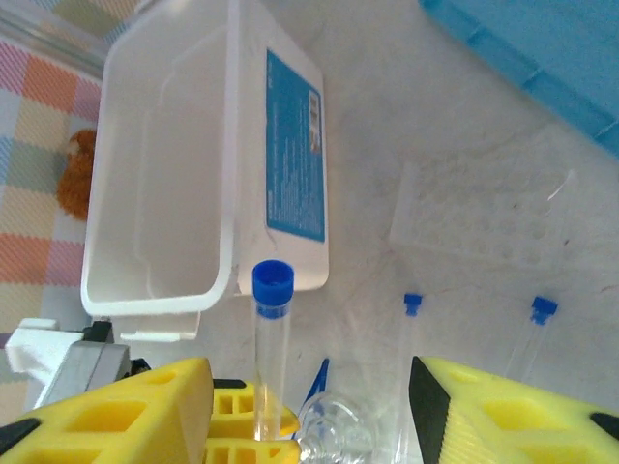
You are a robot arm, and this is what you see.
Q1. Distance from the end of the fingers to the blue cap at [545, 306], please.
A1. 267 millimeters in a straight line.

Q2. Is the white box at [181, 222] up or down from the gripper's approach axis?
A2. The gripper should go down.

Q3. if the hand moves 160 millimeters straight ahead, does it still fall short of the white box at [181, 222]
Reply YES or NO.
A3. YES

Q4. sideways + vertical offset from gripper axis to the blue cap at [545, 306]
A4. Shift 181 millimeters right and 105 millimeters down.

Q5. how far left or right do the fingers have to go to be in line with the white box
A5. It comes to 167 millimeters left.

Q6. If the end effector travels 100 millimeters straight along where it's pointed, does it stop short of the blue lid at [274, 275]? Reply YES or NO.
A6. NO

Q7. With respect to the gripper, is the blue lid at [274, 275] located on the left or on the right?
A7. Looks like left.

